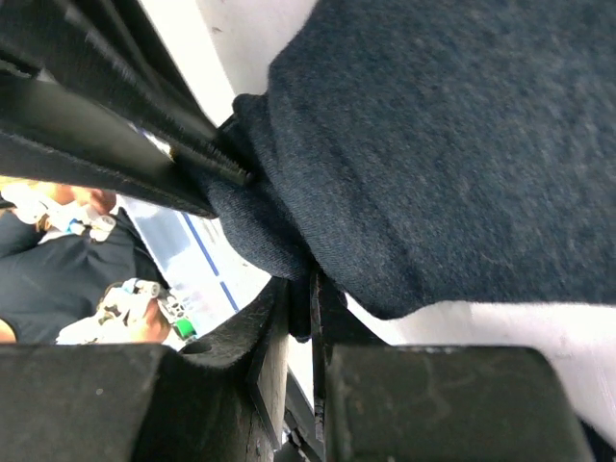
| the spot at pixel column 481, row 167 distance from lens | 8 cm |
| the spot at pixel column 163, row 346 distance from lens | 4 cm |
| the spot at pixel column 390, row 99 distance from lens | 9 cm |
| the spot at pixel column 567, row 161 distance from lens | 7 cm |
| the spot at pixel column 578, row 326 distance from lens | 8 cm |
| the spot at pixel column 379, row 44 distance from lens | 8 cm |
| the spot at pixel column 163, row 346 ↔ the spot at pixel column 414, row 252 distance | 7 cm |
| distance from camera to the spot at pixel column 414, row 252 | 10 cm |
